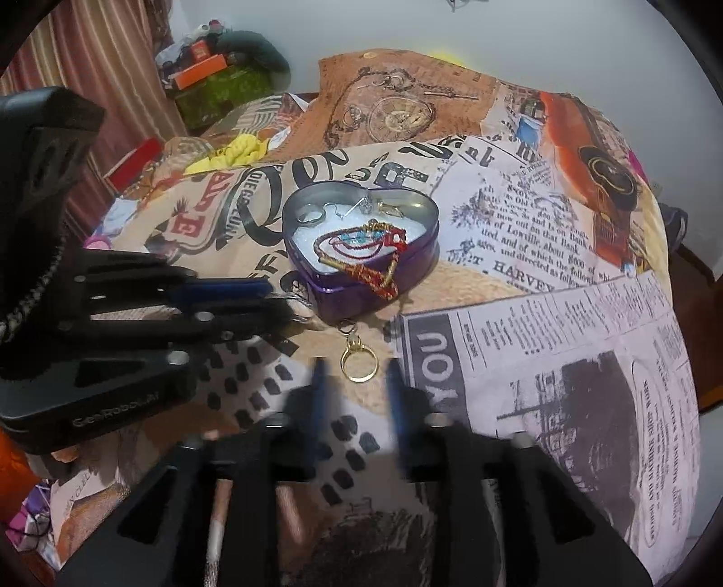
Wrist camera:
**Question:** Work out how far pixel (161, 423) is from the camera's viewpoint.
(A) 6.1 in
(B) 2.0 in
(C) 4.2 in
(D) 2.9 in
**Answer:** C

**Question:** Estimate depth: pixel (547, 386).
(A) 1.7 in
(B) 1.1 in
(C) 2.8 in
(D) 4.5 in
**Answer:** D

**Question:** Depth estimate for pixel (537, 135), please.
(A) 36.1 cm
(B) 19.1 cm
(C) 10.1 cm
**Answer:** A

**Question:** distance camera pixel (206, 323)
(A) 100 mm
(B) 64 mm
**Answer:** A

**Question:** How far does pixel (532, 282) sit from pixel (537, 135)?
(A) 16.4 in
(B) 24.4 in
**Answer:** A

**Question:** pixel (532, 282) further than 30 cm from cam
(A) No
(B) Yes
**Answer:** A

